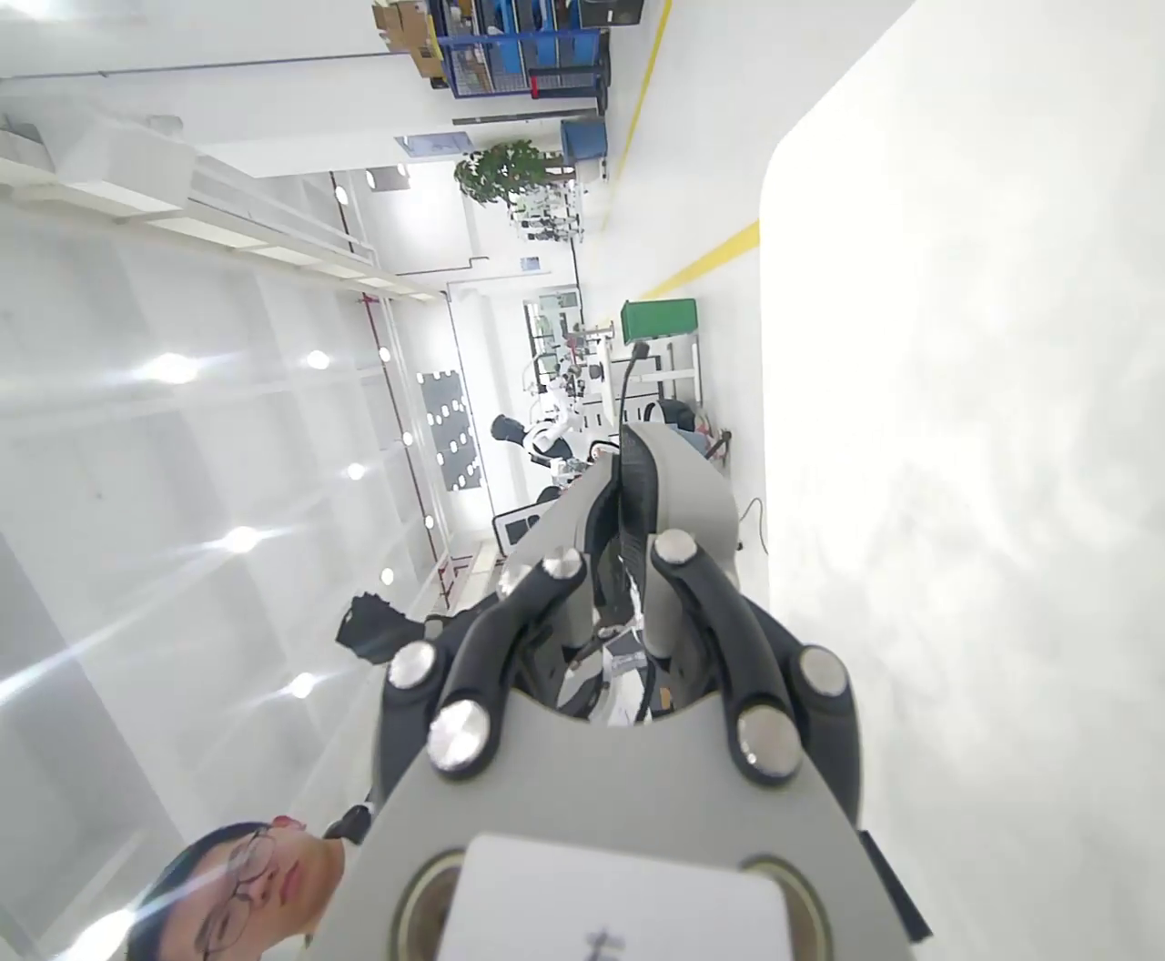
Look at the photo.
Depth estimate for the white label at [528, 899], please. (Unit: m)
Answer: Approximately 0.044 meters.
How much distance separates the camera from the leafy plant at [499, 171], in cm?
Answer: 465.3 centimeters.
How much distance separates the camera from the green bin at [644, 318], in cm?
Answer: Approximately 249.6 centimeters.
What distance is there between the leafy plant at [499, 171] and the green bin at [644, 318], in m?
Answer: Around 3.564 meters.
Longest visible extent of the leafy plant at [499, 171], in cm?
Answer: Looks like 103.6 centimeters.
